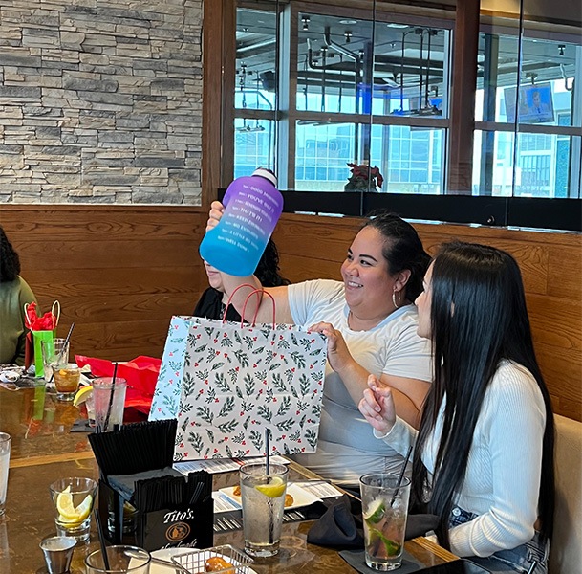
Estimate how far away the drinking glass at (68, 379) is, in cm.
228.5
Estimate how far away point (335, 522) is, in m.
1.354
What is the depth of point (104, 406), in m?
1.857
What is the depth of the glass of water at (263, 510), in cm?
131.4
